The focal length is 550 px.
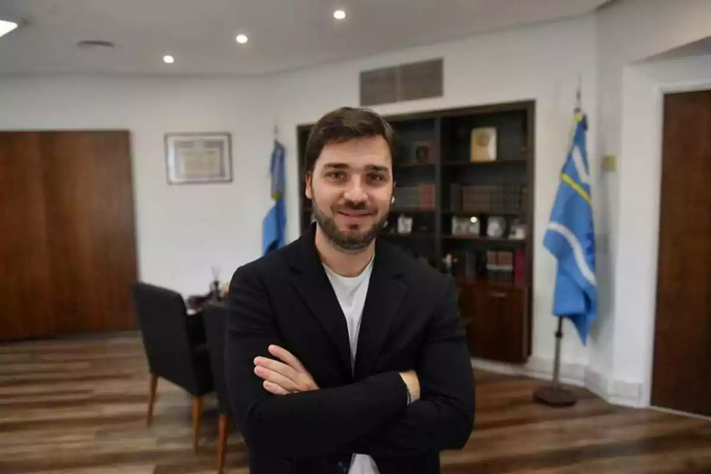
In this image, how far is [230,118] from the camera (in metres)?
5.95

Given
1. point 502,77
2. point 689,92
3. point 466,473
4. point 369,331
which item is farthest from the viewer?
point 502,77

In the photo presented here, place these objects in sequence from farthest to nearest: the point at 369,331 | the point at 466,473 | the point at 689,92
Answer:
the point at 689,92 > the point at 466,473 > the point at 369,331

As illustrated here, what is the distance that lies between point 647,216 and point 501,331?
1362mm

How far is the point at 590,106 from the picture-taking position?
3959 mm

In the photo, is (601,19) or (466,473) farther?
(601,19)

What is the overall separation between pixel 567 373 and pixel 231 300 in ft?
11.9

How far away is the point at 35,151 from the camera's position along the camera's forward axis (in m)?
5.54

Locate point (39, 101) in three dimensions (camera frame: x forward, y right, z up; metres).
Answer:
(5.56, -3.20, 1.38)

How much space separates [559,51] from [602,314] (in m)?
1.95

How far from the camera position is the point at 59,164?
5605 mm

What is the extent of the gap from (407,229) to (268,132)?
2.00 m

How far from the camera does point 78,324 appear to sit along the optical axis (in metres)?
5.77

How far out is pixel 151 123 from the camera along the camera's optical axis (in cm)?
581

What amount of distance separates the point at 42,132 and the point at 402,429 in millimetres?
5609

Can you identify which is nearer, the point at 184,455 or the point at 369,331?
the point at 369,331

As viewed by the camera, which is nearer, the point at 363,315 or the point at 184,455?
the point at 363,315

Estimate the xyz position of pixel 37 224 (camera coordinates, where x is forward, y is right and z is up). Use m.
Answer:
(5.61, -3.25, 0.13)

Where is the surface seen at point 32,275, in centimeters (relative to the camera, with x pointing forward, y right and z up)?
(563, -331, -40)

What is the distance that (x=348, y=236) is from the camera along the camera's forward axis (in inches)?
49.0

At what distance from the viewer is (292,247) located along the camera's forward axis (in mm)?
1330

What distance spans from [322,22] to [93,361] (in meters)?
3.58

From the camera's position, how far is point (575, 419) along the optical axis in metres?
3.56
